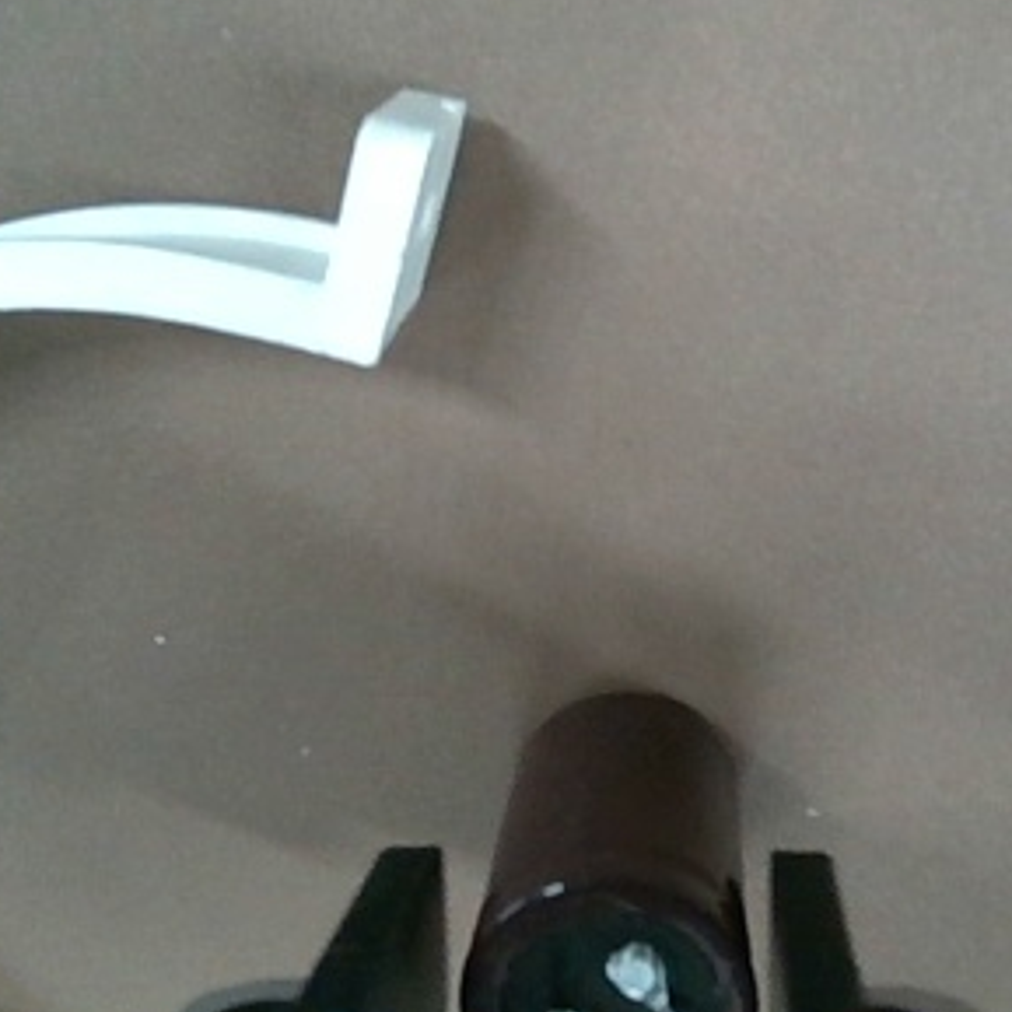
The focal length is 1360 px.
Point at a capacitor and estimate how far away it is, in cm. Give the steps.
Location: (611, 1006)
Endpoints: (491, 879), (749, 946)
Apparent size = √((749 − 491)² + (946 − 879)²) = 267 px
True size ≈ 2.7 cm
Depth = focal length × true size / apparent size = 1360 × 2.7 / 267 = 13.8 cm
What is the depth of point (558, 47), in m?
0.15
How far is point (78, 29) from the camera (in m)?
0.15
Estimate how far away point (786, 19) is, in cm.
15.0
